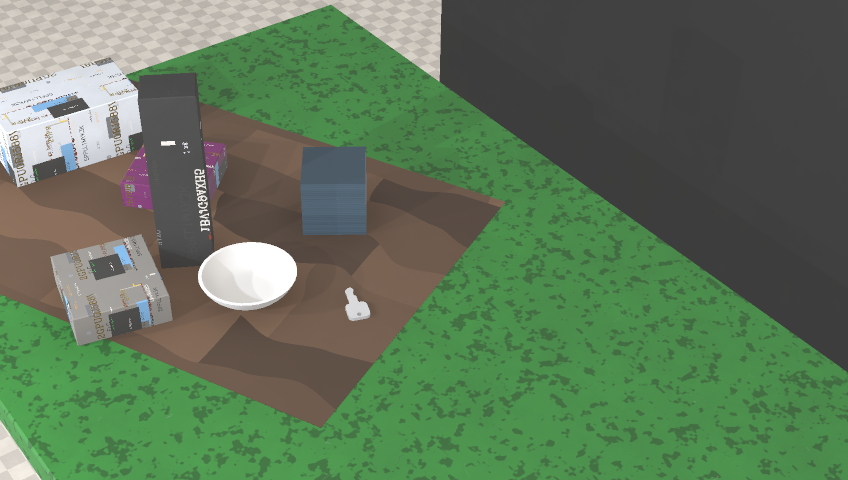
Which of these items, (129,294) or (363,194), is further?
(363,194)

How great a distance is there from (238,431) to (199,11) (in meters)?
2.288

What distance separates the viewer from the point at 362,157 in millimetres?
1168

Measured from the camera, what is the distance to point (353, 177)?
1144 mm

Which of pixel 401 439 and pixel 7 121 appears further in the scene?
pixel 7 121

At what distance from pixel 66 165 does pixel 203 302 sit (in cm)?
23.3

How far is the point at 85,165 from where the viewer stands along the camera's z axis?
124.5cm

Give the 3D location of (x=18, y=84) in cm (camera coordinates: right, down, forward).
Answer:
(-37.7, -14.4, 124.4)

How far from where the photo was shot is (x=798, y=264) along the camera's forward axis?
4.218ft

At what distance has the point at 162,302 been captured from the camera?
3.495 ft

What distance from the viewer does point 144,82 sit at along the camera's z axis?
41.14 inches

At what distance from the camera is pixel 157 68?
4.537 feet

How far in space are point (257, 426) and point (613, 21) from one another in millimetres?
613

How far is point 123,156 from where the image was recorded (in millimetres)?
1259

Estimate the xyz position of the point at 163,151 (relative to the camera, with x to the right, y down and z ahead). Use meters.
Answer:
(-0.206, -0.070, 1.058)

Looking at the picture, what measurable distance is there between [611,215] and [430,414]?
0.296 meters

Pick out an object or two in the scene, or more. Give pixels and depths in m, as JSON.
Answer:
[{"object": "cube", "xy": [333, 190], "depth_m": 1.141}, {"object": "box", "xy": [176, 167], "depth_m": 1.069}]

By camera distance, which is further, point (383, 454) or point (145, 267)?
point (145, 267)
